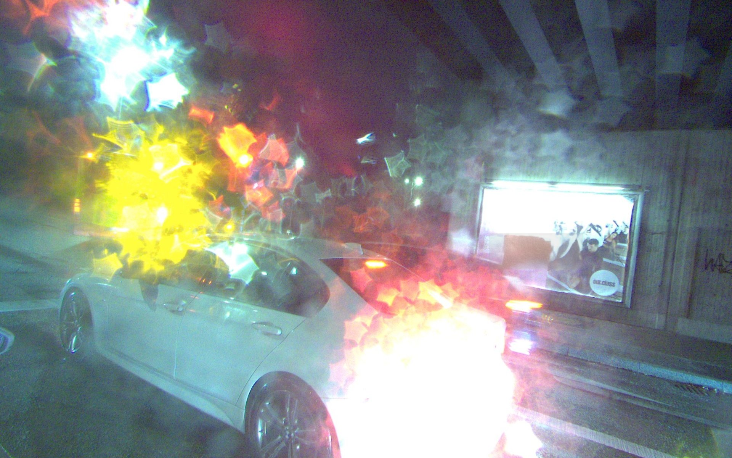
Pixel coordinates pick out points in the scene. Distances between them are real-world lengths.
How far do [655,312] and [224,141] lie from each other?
6464 centimetres

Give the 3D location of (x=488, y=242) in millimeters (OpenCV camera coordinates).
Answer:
(3436, 83, 10687)

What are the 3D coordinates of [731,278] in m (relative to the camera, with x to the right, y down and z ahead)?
(7.97, 0.83, 8.24)

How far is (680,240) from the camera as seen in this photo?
873 cm

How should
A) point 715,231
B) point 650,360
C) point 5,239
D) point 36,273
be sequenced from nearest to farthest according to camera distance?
point 650,360 < point 36,273 < point 715,231 < point 5,239

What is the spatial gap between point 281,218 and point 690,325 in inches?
2440

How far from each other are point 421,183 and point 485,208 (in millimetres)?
25306

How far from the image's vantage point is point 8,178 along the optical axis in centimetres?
4670

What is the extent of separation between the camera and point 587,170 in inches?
381

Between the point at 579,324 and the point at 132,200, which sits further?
the point at 132,200

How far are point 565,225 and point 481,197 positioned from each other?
2.28m

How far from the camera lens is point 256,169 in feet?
40.2

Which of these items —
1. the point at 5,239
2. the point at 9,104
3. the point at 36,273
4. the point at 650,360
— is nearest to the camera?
the point at 650,360

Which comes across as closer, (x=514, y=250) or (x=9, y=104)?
(x=514, y=250)

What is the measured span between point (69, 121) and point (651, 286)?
58065 mm

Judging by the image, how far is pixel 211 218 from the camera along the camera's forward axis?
79.2 ft

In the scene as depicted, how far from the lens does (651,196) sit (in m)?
9.01

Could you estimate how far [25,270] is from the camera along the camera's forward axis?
7.45 meters

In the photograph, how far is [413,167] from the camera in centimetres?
3617

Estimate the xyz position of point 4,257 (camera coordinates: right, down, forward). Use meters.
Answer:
(-8.09, 0.40, 8.37)

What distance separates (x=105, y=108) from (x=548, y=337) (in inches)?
1080

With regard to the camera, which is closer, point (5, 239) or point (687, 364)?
point (687, 364)

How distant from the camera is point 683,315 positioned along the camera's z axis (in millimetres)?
8599
